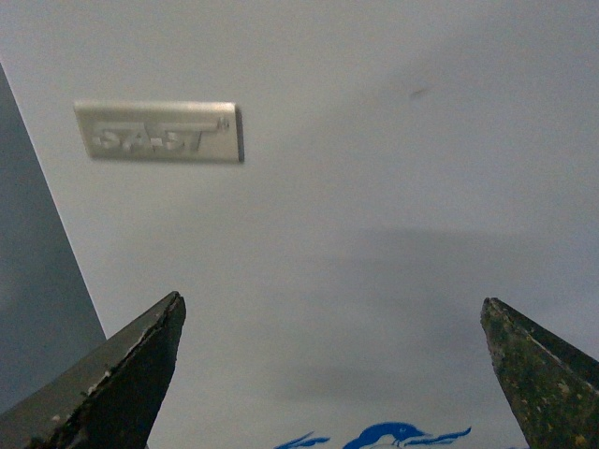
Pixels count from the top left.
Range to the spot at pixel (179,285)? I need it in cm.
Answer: 21.7 cm
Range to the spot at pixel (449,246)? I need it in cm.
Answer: 19.3 cm
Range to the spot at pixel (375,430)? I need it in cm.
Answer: 26.6 cm
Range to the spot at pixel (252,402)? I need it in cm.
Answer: 25.6 cm
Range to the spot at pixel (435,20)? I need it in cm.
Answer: 14.6 cm
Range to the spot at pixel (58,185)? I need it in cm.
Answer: 19.3 cm
